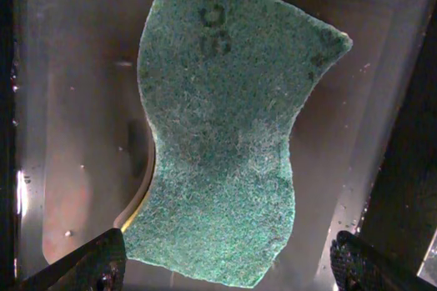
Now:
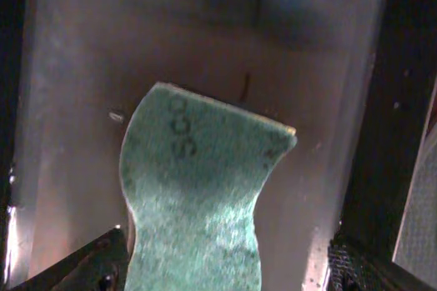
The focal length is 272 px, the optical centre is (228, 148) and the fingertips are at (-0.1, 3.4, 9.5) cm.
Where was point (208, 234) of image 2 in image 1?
[239, 155]
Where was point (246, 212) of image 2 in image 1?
[283, 133]
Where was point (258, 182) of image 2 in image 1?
[300, 96]
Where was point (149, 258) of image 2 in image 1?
[172, 179]
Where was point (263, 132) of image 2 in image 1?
[312, 31]
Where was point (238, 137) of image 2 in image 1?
[282, 35]
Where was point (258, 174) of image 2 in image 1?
[301, 86]
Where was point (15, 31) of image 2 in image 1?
out of view
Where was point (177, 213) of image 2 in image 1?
[205, 127]
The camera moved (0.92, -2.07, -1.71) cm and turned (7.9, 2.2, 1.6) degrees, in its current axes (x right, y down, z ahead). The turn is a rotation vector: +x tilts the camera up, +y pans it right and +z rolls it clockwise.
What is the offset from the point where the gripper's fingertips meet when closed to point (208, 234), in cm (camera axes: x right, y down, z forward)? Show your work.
Same point in image 1: (239, 155)
Lens distortion: small
Without the rotation = (239, 155) rotated by (-7.9, -2.2, -1.6) degrees = (229, 193)
Shift in y = 193 - 234 = -41 px
Pixels from centre = 193 - 148 = 45 px
Depth = (focal length * move down - pixels from centre * move ahead) / shift = (272 * (-2.07) - 45 * (-1.71)) / (-41) = (-563.04 - (-76.95)) / (-41) = -486.09 / (-41) = 11.9 cm
Right of the camera = (x - centre x) * depth / focal length = (208 - 228) * 11.9 / 272 = -0.9 cm
Down from the camera = (y - centre y) * depth / focal length = (234 - 148) * 11.9 / 272 = 3.8 cm
Offset = (right, down, depth) - fingertips = (-0.9, 3.8, 11.9) - (-0.1, 3.4, 9.5) = (-0.8, 0.4, 2.4) cm
Would closing now pinch that exact spot? no
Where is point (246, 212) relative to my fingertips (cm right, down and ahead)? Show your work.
Same point in image 1: (283, 133)
Lens distortion: small
Without the rotation = (283, 133) rotated by (-7.9, -2.2, -1.6) degrees = (272, 169)
Shift in y = 169 - 212 = -43 px
Pixels from centre = 169 - 148 = 21 px
Depth = (focal length * move down - pixels from centre * move ahead) / shift = (272 * (-2.07) - 21 * (-1.71)) / (-43) = (-563.04 - (-35.91)) / (-43) = -527.13 / (-43) = 12.3 cm
Right of the camera = (x - centre x) * depth / focal length = (246 - 228) * 12.3 / 272 = 0.8 cm
Down from the camera = (y - centre y) * depth / focal length = (212 - 148) * 12.3 / 272 = 2.9 cm
Offset = (right, down, depth) - fingertips = (0.8, 2.9, 12.3) - (-0.1, 3.4, 9.5) = (0.9, -0.5, 2.8) cm
Would closing now pinch that exact spot? no
